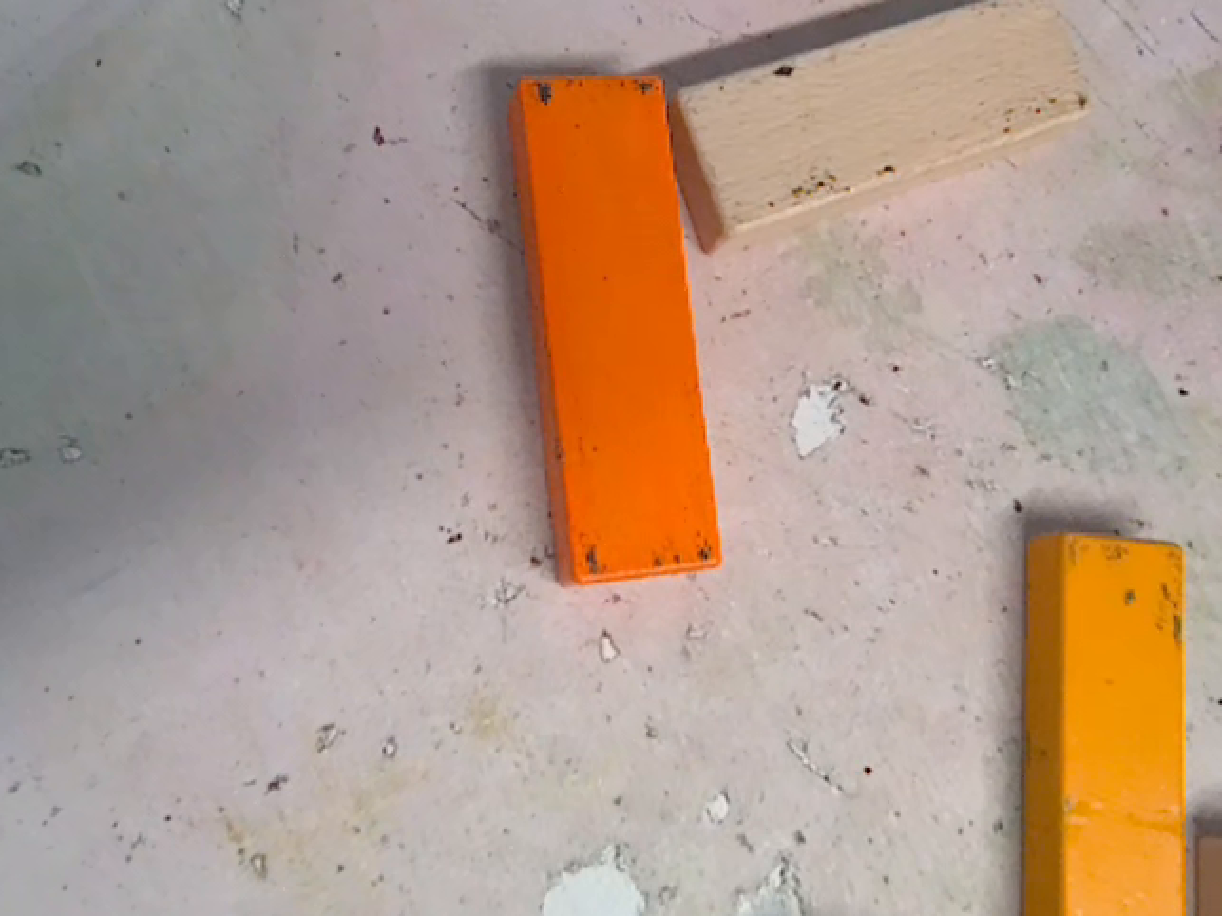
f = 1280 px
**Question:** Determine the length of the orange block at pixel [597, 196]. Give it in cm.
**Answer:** 8.6 centimetres.

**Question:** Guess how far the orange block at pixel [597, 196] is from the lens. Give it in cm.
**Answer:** 23.7 centimetres.

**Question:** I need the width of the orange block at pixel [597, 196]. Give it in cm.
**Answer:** 2.8 centimetres.

